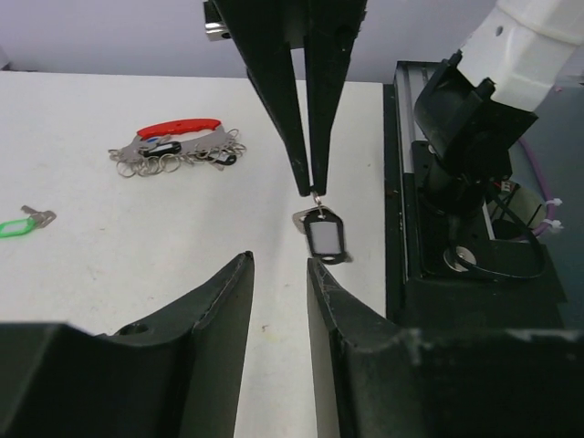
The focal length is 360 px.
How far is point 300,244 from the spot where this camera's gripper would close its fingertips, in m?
0.229

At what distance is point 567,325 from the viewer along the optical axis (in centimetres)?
30.9

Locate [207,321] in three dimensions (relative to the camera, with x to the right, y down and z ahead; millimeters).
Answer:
(-18, 22, 80)

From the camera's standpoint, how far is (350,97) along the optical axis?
1.778ft

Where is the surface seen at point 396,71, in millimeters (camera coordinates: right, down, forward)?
(175, -250, 588)

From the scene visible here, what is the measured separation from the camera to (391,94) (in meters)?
0.552

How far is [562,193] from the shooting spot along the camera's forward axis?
0.404 metres

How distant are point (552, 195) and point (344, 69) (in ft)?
1.257

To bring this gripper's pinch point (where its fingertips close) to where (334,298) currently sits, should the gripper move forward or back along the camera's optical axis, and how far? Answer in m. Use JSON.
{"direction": "back", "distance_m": 0.053}

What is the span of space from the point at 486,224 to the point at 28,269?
0.484m

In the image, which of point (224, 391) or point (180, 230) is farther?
point (180, 230)

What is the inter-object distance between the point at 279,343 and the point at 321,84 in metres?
0.234

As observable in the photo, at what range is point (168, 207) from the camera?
1.375 feet

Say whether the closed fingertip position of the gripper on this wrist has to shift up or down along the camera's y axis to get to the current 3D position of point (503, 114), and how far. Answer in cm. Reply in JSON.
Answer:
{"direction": "up", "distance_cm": 10.1}

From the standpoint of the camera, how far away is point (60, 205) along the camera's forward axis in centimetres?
43.0

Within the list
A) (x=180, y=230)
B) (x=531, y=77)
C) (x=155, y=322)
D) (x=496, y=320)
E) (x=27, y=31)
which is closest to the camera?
(x=155, y=322)

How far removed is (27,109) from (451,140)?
0.624m

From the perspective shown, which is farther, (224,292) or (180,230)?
(180,230)

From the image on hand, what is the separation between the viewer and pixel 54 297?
13.84 inches

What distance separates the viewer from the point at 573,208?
0.390 meters

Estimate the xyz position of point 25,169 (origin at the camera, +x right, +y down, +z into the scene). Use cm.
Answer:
(-35.5, -7.2, 47.5)

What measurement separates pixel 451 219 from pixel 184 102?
420 mm

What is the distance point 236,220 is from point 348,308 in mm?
321

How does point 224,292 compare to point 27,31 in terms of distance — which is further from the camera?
point 27,31

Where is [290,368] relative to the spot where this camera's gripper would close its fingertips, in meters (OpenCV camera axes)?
(0.005, 0.104, 0.150)

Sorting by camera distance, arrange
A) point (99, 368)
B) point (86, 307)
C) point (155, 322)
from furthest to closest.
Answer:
point (86, 307)
point (155, 322)
point (99, 368)

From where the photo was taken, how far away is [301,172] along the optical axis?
0.173 meters
